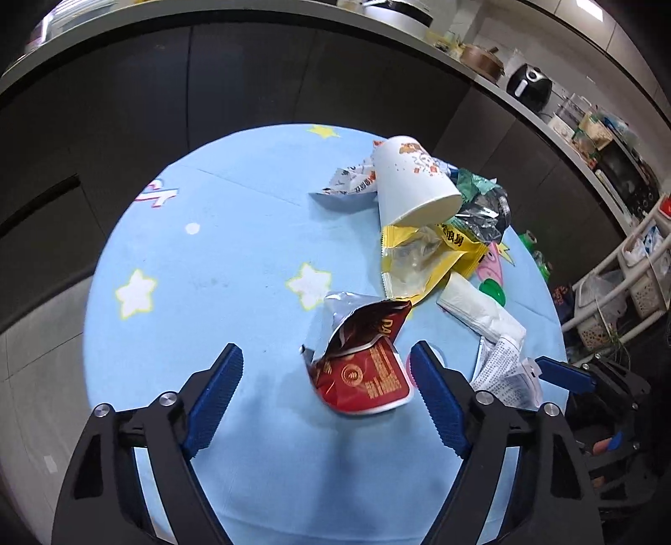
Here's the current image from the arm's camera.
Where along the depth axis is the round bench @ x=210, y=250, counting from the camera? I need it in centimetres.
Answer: 18.8
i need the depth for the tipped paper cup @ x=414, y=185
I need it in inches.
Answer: 7.4
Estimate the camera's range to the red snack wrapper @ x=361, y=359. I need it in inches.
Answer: 6.6
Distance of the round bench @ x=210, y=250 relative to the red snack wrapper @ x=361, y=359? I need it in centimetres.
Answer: 14.0
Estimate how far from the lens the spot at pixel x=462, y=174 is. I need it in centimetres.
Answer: 23.6
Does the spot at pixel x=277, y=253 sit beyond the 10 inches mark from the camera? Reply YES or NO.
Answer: NO
